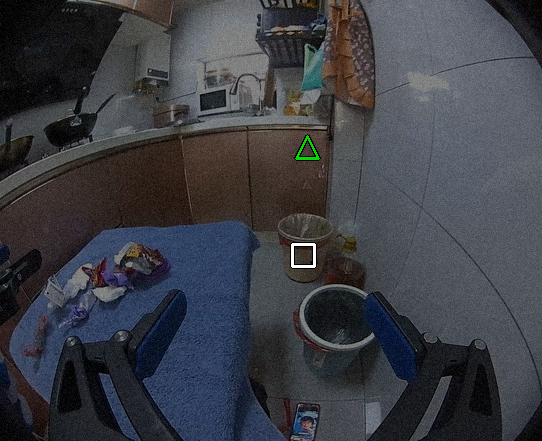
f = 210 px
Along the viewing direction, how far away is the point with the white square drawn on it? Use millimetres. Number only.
928
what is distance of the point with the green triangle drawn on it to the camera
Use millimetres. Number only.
1040
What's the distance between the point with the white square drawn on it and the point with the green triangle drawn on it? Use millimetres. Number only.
563
